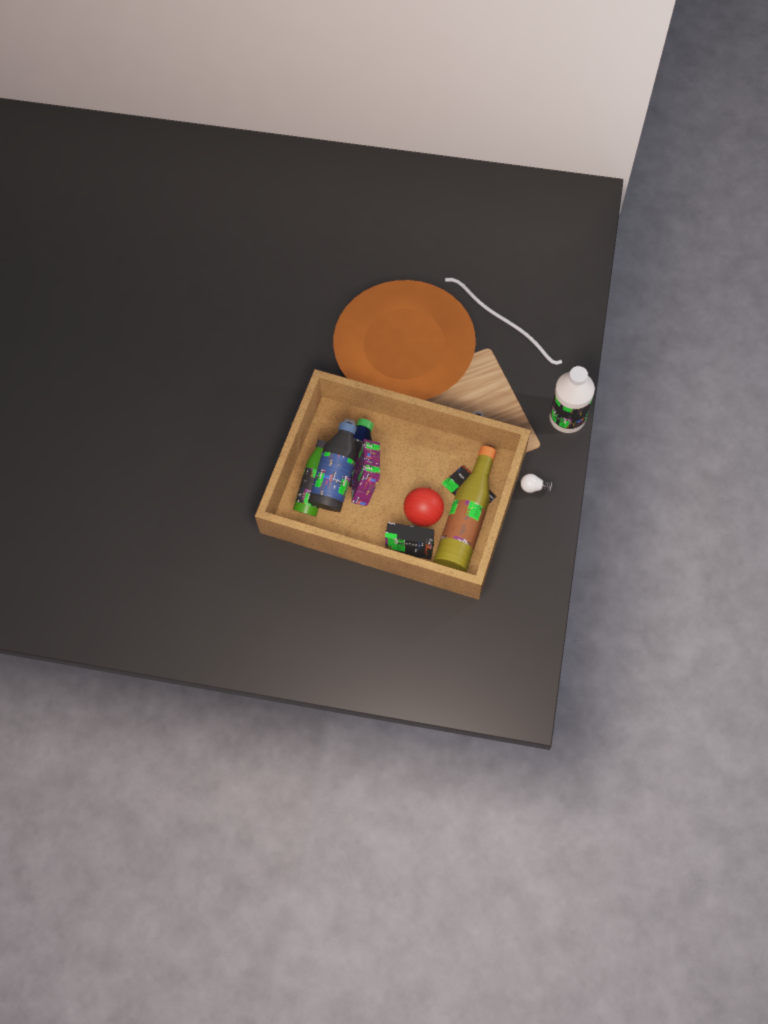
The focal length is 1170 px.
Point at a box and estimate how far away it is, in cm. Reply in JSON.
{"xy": [410, 540], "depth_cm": 195.1}
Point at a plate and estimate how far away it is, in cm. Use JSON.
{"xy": [405, 339], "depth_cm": 218.9}
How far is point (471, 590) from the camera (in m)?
1.959
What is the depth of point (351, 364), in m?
2.161
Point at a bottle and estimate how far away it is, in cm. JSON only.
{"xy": [466, 515], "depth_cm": 198.2}
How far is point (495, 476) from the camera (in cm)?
207.6
